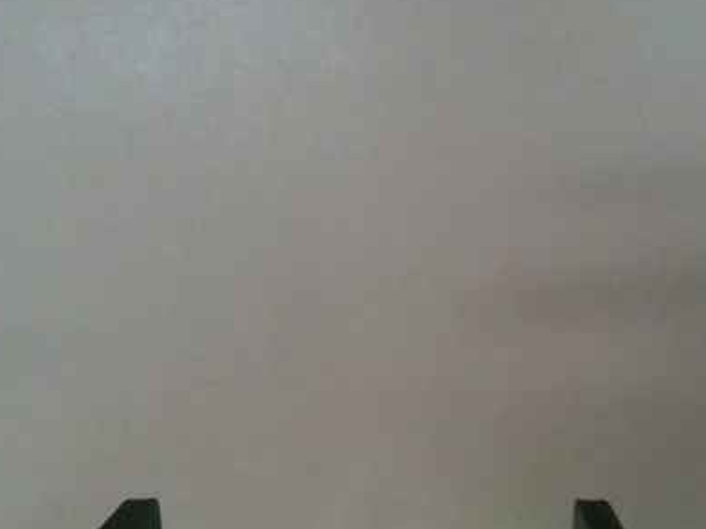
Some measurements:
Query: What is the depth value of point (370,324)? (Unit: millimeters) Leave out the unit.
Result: 644
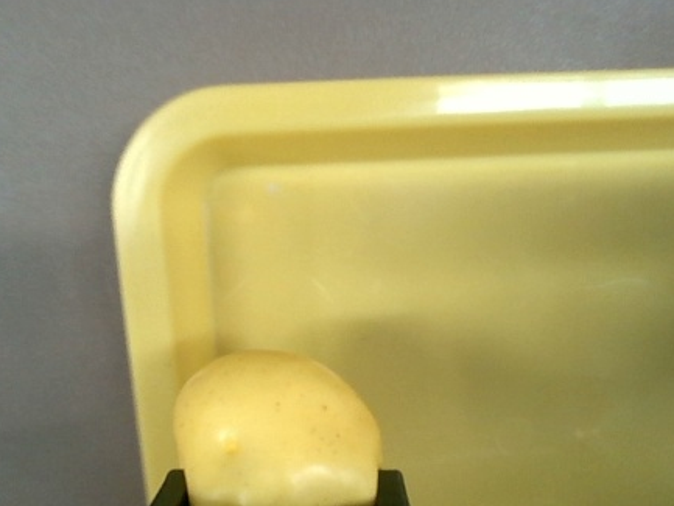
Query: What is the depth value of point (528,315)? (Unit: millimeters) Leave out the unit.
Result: 224
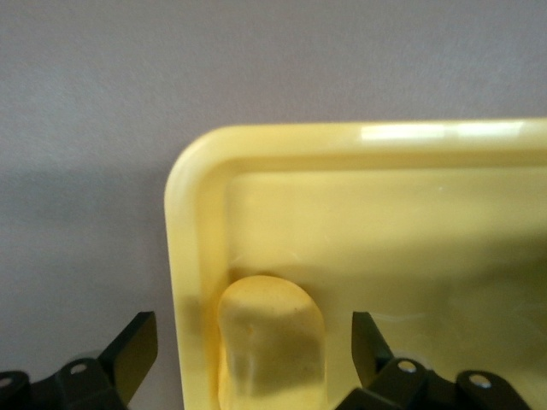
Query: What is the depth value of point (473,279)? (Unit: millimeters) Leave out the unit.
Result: 189
